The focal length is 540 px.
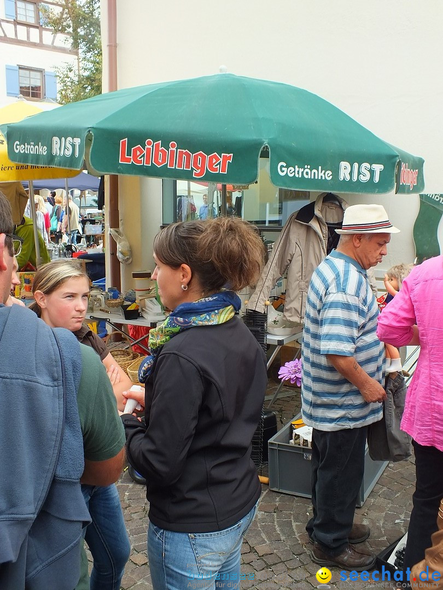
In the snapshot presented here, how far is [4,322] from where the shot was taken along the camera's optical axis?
1.11 meters

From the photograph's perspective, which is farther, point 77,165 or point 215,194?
point 215,194

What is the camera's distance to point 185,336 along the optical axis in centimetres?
169

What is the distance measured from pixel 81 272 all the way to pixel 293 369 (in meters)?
1.99

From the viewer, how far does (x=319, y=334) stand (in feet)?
9.62

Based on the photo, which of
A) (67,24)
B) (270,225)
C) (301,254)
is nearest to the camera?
(301,254)

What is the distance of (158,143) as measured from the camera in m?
3.61

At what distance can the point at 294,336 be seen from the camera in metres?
5.02

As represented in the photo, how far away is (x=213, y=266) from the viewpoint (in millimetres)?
1779

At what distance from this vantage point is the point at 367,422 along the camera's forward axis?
296cm

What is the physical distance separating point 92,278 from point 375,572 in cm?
780

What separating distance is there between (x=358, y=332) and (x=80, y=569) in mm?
1878

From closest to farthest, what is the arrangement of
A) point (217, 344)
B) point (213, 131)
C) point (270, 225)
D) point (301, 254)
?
point (217, 344) → point (213, 131) → point (301, 254) → point (270, 225)

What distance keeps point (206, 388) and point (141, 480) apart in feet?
8.69

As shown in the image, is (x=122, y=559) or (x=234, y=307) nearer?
(x=234, y=307)

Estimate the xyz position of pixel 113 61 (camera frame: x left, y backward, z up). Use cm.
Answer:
(151, -761, 327)

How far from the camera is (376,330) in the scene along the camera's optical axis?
2912mm

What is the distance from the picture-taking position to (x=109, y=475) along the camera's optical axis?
4.72ft

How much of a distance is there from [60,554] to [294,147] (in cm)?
297

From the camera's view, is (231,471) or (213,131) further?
(213,131)

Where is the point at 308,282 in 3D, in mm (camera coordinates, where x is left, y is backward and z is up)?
(-780, -4898, 116)

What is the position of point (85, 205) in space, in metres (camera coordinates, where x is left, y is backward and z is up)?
(5.62, -22.44, 3.71)

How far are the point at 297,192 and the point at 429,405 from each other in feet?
14.9
